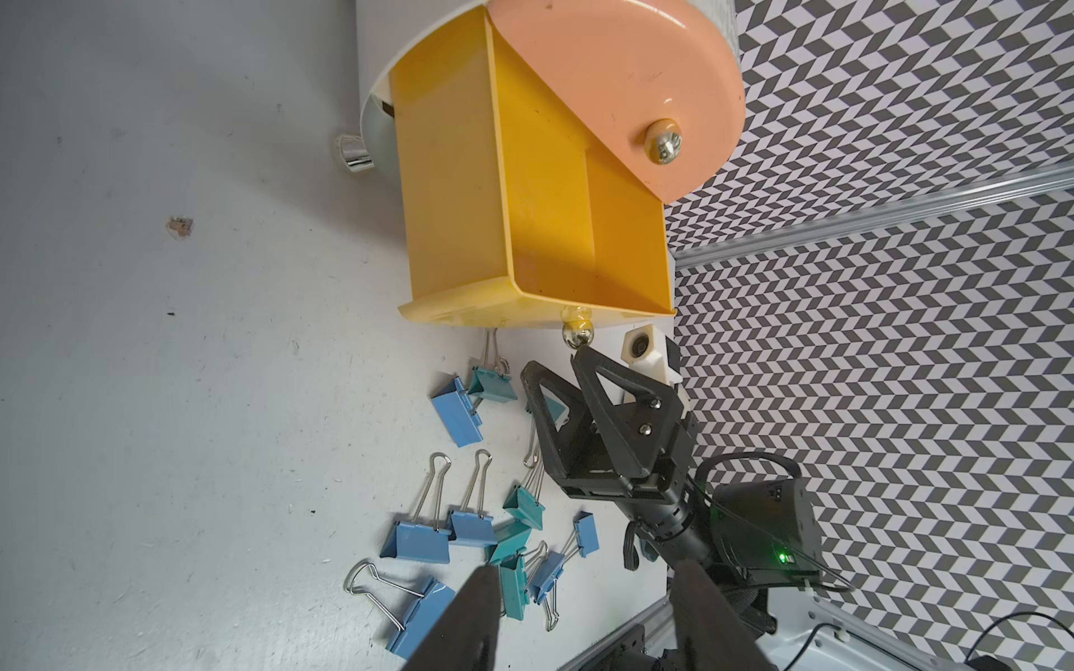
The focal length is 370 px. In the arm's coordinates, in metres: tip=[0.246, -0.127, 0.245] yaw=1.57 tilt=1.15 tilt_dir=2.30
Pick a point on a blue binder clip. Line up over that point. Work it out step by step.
Blue binder clip: pixel (415, 541)
Spot straight below the gripper: (225, 499)
Gap right in the image ≈ 0.117 m
Gap up in the image ≈ -0.044 m
Image right, in the arm's axes = (cos(yaw), sin(yaw)) = (cos(1.57), sin(1.57)) = (0.001, 1.000)
Image up, in the arm's axes = (-sin(yaw), cos(yaw)) = (-1.000, 0.001)
Move = gap right · image right + gap up · image up = 0.117 · (0.001, 1.000) + (-0.044) · (-1.000, 0.001) = (0.044, 0.117) m
Goal = tip + move = (0.246, -0.127) + (0.044, 0.117) = (0.290, -0.010) m
Distance to move = √(0.044² + 0.117²) = 0.125 m
Lined up already (within 0.02 m)? 0.125 ≥ 0.02, so no
